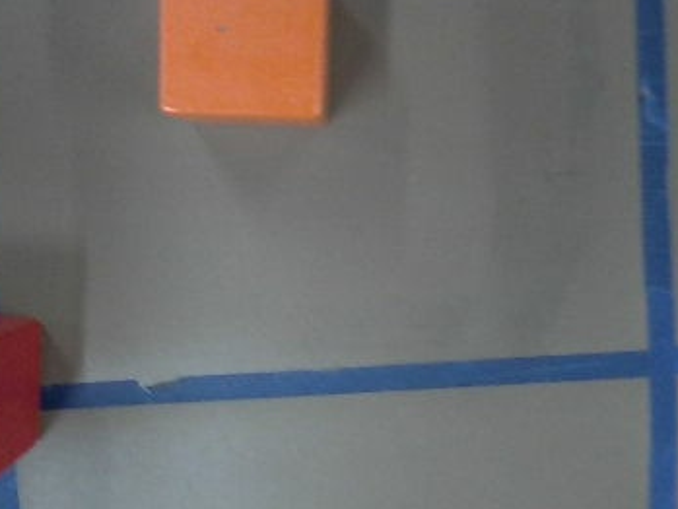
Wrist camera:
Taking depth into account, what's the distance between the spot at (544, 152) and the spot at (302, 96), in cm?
9.7 centimetres
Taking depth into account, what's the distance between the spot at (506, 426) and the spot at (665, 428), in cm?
5.7 centimetres
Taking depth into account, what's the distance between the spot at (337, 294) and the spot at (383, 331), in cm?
2.2 centimetres
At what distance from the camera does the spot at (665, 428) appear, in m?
0.330 metres
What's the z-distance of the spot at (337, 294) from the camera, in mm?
328 millimetres
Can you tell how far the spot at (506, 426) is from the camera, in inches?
13.0 inches
